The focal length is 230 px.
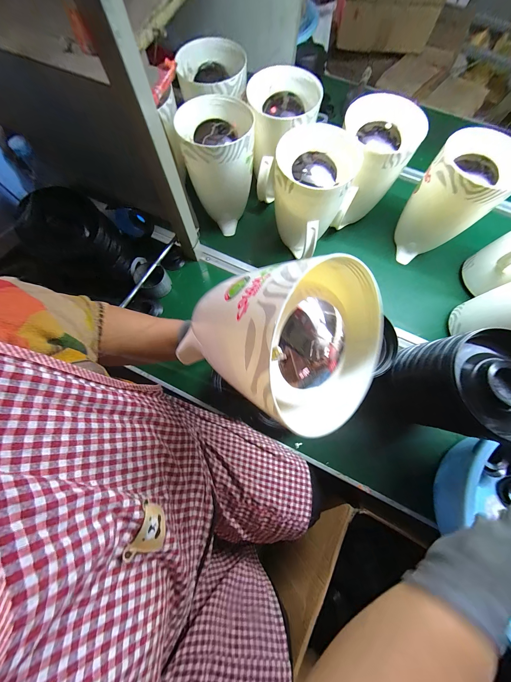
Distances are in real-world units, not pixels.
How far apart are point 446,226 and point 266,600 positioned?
870 millimetres

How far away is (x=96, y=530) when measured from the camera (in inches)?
6.57

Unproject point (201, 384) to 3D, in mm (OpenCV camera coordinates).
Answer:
(-132, 106, 557)

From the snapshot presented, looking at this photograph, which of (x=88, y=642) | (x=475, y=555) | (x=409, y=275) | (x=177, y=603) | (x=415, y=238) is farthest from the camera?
(x=409, y=275)

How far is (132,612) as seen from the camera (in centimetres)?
18.4

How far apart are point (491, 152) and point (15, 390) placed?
81.3 cm

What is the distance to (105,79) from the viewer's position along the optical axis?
1.059 feet

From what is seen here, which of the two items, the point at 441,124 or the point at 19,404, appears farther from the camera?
the point at 441,124

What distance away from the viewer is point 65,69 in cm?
34.8

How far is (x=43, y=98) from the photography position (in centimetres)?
40.8

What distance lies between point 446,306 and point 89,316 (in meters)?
0.804

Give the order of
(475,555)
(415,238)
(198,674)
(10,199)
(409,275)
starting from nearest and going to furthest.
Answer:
1. (475,555)
2. (198,674)
3. (10,199)
4. (415,238)
5. (409,275)

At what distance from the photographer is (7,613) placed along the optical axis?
0.367ft

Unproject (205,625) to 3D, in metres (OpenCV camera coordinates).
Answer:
(-0.079, 0.449, 0.363)

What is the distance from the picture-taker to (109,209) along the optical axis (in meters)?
0.613

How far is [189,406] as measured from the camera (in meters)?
0.476

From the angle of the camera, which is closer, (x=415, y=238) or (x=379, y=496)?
(x=379, y=496)

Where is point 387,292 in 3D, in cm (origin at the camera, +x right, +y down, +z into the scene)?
(38.0, -14.0, 66.1)

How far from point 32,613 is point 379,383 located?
1.795 feet

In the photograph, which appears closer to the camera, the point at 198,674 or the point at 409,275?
the point at 198,674

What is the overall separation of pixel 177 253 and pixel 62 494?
0.583m

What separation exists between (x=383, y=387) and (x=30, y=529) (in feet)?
1.804

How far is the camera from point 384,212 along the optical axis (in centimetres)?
64.8
